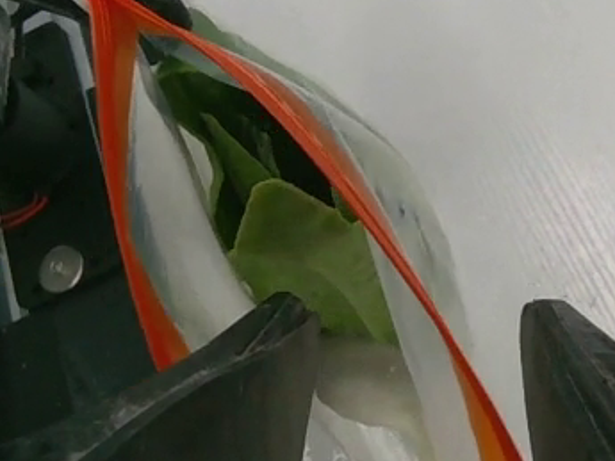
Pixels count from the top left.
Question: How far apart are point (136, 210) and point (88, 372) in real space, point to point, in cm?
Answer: 32.4

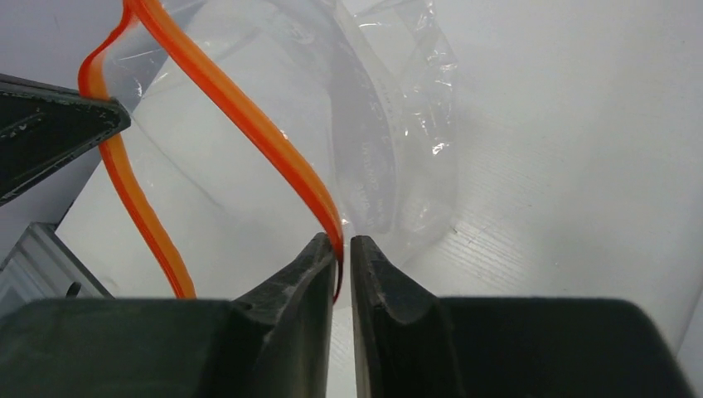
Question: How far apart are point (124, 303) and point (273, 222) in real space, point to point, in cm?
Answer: 39.3

